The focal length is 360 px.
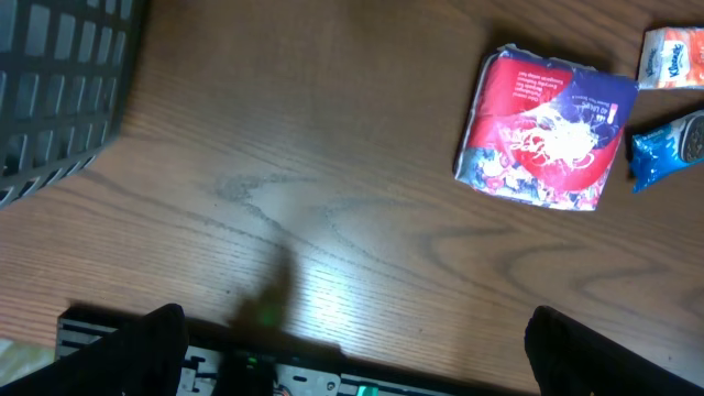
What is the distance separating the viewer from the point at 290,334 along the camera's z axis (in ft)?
1.318

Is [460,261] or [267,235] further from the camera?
[460,261]

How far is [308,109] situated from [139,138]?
0.164 m

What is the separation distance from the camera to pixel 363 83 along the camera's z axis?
34.1cm

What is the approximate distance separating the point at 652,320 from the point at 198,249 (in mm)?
543

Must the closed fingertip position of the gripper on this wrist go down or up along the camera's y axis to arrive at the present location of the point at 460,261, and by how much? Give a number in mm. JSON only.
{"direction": "down", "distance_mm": 35}

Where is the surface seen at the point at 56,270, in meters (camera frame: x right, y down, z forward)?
(-0.306, 0.073, 0.363)

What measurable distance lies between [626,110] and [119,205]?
0.479 meters

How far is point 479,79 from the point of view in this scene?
347mm

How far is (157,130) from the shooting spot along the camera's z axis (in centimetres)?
33.7

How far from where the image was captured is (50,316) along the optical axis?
37.4 centimetres

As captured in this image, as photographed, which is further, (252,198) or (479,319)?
(479,319)

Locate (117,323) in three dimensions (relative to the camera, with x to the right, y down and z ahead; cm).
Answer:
(-24.9, 13.2, 37.2)

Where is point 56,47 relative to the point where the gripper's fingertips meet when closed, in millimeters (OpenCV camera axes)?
(-175, -123, 114)

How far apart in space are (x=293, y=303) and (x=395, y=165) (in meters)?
0.186

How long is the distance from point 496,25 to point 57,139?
37.0 centimetres

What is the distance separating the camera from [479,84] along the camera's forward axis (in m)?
0.326

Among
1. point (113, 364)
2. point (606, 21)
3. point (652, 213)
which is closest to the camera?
point (113, 364)

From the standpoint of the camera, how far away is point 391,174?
0.365 m

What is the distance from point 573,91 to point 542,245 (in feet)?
0.582

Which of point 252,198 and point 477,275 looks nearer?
point 252,198

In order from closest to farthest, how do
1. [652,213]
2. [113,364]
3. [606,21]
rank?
1. [113,364]
2. [606,21]
3. [652,213]

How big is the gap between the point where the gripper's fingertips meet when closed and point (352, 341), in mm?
341

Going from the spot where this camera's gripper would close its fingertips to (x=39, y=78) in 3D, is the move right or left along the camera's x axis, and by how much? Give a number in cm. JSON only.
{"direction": "left", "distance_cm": 17.8}

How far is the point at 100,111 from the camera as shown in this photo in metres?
0.284

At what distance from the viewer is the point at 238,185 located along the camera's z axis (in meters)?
0.356

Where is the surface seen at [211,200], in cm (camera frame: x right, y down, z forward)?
(-14.3, 0.2, 35.8)
